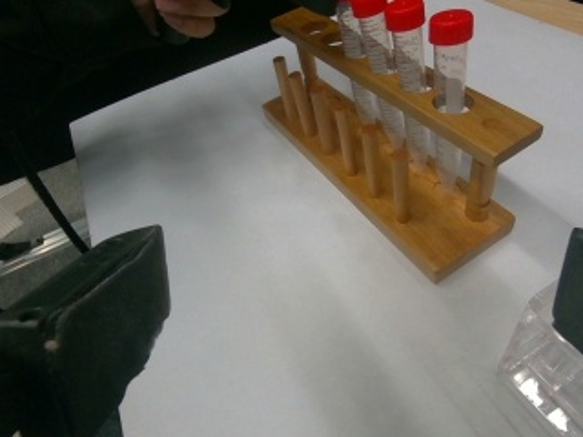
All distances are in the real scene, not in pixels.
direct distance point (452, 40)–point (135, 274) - 0.182 meters
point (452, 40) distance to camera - 0.187 meters
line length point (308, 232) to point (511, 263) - 0.136 meters
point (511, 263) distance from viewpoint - 0.238 meters
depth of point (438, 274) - 0.231 meters
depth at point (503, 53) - 0.386 meters
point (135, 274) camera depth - 0.075 meters
